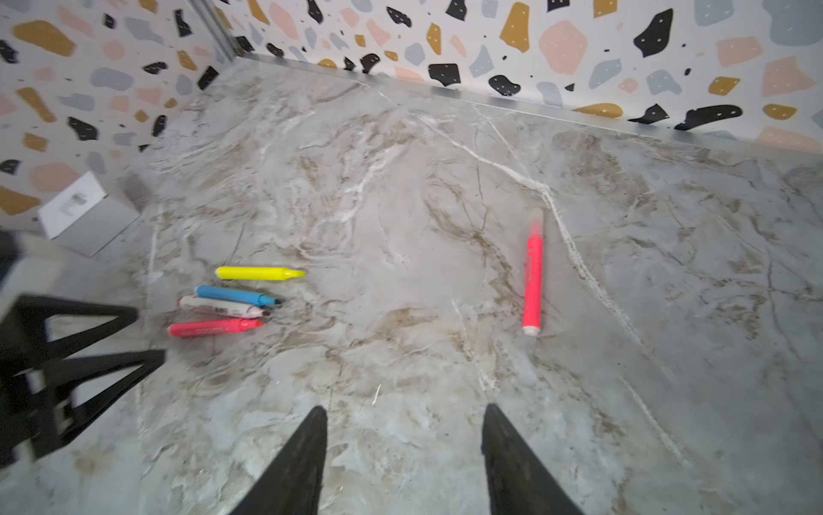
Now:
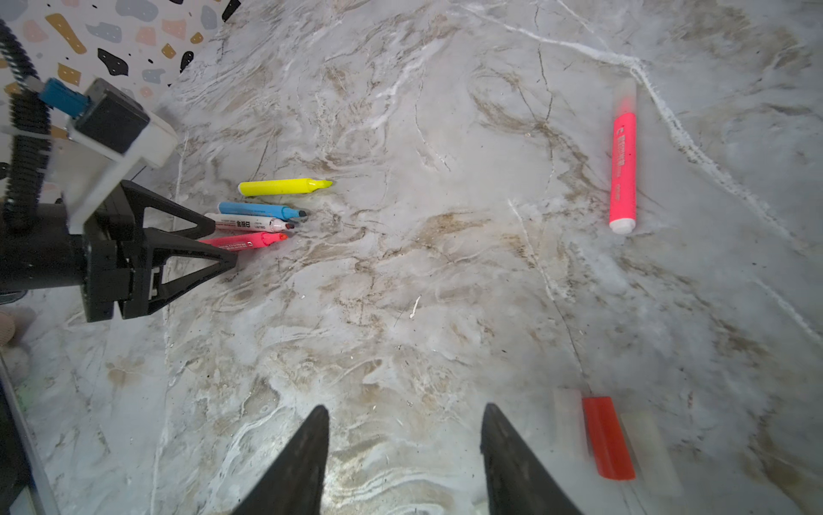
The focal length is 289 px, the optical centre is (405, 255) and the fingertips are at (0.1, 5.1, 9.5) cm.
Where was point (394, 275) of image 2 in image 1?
[359, 364]
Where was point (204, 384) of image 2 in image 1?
[180, 471]
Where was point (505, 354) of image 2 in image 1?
[447, 437]
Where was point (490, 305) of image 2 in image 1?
[436, 394]
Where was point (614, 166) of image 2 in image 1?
[527, 280]
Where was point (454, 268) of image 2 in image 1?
[409, 359]
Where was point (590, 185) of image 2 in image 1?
[512, 291]
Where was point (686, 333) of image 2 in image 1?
[575, 419]
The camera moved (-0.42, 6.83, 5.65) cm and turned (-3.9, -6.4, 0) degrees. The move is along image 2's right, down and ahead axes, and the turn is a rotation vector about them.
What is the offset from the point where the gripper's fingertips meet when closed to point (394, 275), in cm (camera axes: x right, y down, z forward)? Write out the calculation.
In image 1: (359, 364)
Lens distortion: small, but non-square pixels can throw off triangulation
Depth ≈ 25.3 cm
Right of the camera ≈ -1.0 cm
Down from the camera ≈ 1.6 cm
From the fingertips = (right, down, depth) - fingertips = (-1.0, 1.6, 25.3) - (0.1, 5.1, 9.5) = (-1.1, -3.5, 15.8) cm
Would closing now pinch that exact spot? no
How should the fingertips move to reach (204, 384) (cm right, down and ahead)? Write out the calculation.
In image 1: (180, 471)
Lens distortion: small, but non-square pixels can throw off triangulation
Depth ≈ 26.8 cm
Right of the camera ≈ -18.7 cm
Down from the camera ≈ 11.2 cm
From the fingertips = (right, down, depth) - fingertips = (-18.7, 11.2, 26.8) - (0.1, 5.1, 9.5) = (-18.8, 6.1, 17.3) cm
Would closing now pinch that exact spot? no
